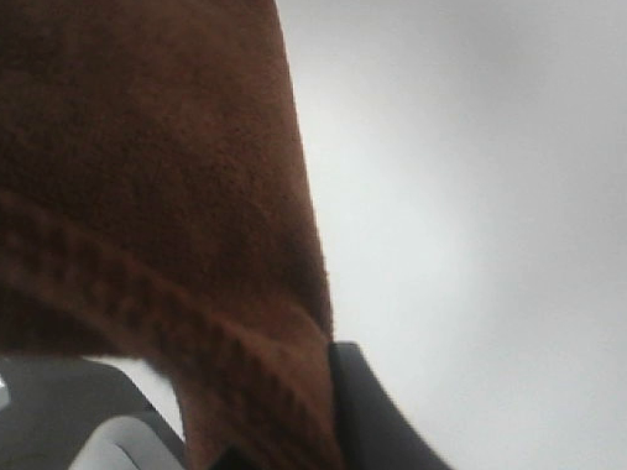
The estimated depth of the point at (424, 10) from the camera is 14.9 in.
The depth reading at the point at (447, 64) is 14.4 in.
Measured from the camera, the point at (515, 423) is 12.8 in away.
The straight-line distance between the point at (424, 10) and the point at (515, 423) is 9.6 in.
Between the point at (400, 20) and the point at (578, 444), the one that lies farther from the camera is the point at (400, 20).
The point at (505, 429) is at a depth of 12.8 in.
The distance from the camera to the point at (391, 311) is 14.4 in.
